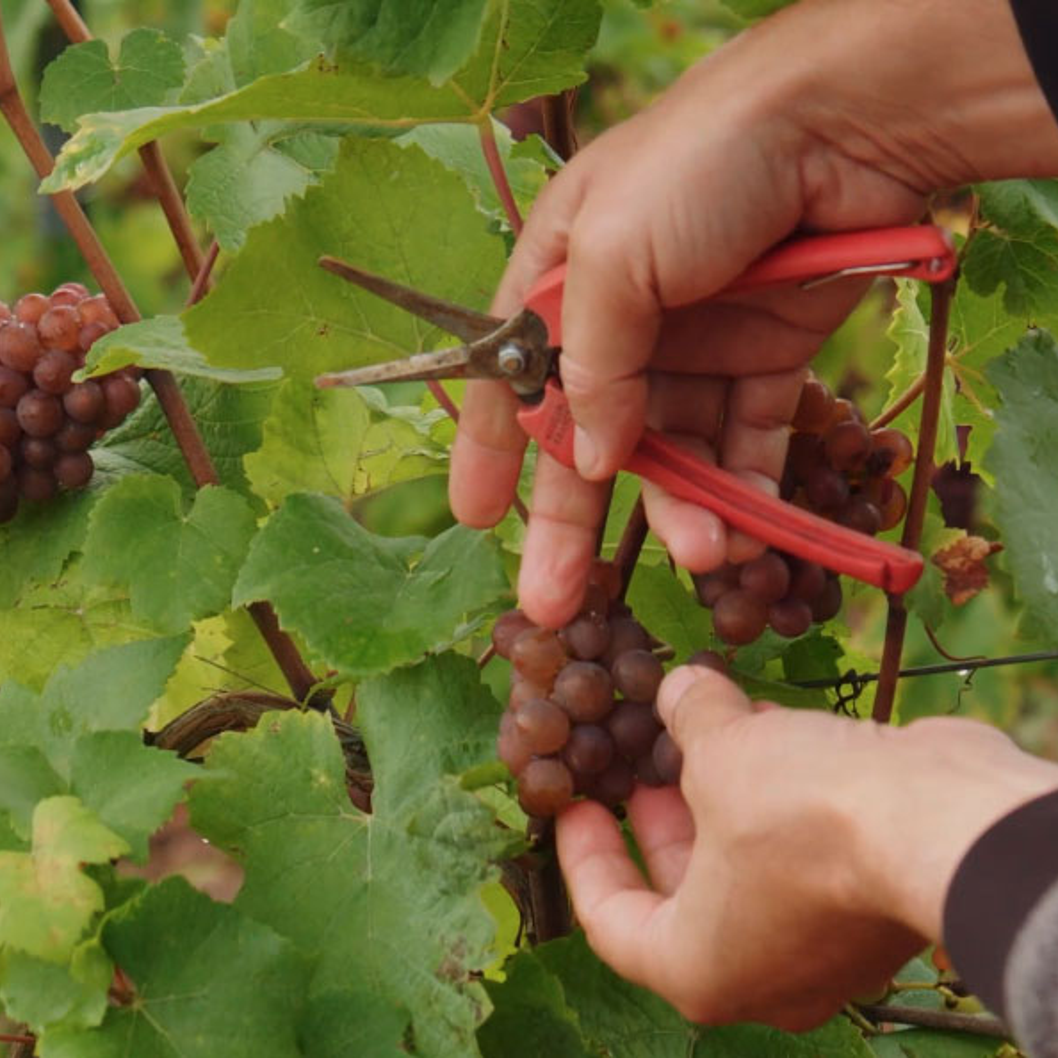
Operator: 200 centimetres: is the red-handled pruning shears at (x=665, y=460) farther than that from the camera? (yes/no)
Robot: No
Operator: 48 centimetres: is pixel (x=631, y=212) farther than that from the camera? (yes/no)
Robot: Yes
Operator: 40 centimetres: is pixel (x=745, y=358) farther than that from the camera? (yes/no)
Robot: Yes
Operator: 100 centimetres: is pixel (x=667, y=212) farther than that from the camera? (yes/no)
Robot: No
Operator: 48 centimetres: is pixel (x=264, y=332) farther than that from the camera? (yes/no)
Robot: Yes
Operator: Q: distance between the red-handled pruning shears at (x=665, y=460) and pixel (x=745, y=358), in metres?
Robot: The Euclidean distance from the red-handled pruning shears at (x=665, y=460) to pixel (x=745, y=358) measures 0.046 metres.
